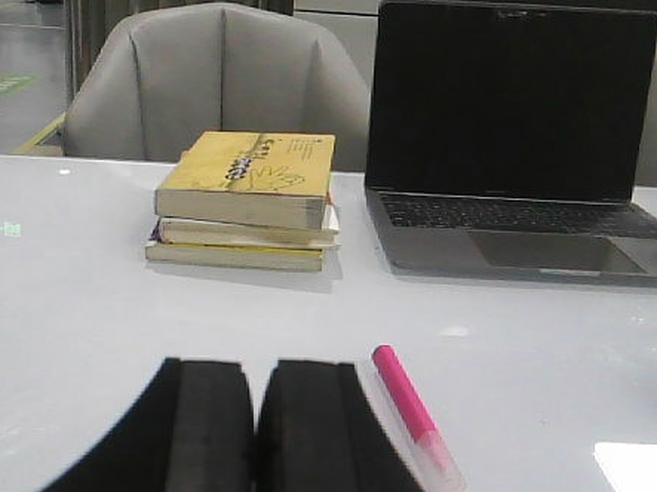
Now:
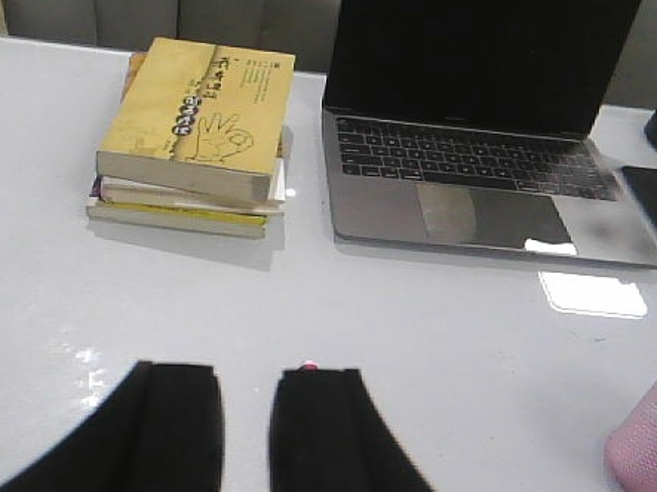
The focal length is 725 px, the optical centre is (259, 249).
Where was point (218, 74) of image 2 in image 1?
[265, 147]
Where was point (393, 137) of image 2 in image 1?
[437, 204]
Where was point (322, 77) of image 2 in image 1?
[360, 174]
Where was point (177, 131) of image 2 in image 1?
[230, 177]
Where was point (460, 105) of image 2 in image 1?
[498, 177]
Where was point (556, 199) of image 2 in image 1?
[613, 239]
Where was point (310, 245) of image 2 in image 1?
[369, 276]
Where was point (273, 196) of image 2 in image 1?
[327, 226]
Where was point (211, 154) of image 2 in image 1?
[265, 187]
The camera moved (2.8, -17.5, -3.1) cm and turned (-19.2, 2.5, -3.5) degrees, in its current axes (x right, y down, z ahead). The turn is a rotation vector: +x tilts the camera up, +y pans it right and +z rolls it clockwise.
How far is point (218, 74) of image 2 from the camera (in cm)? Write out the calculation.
Match in image 1: (265, 147)
Lens distortion: small
With the camera's turn undone = (265, 147) rotated by (19.2, -2.5, 3.5) degrees = (247, -124)
Parallax in y = -124 − 74 = -198 px
Pixels from centre = -124 − 249 = -373 px
Depth = (focal length × move down − pixels from centre × move ahead) ÷ parallax = (725 × (-17.5) − (-373) × (-3.1)) ÷ (-198) = (-12687.5 − 1156.3) ÷ (-198) = -13843.8 ÷ (-198) = 69.9 cm
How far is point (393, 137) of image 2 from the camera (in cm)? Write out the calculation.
Match in image 1: (437, 204)
Lens distortion: small
With the camera's turn undone = (437, 204) rotated by (19.2, -2.5, 3.5) degrees = (427, -42)
Parallax in y = -42 − 137 = -179 px
Pixels from centre = -42 − 249 = -291 px
Depth = (focal length × move down − pixels from centre × move ahead) ÷ parallax = (725 × (-17.5) − (-291) × (-3.1)) ÷ (-179) = (-12687.5 − 902.1) ÷ (-179) = -13589.6 ÷ (-179) = 75.9 cm
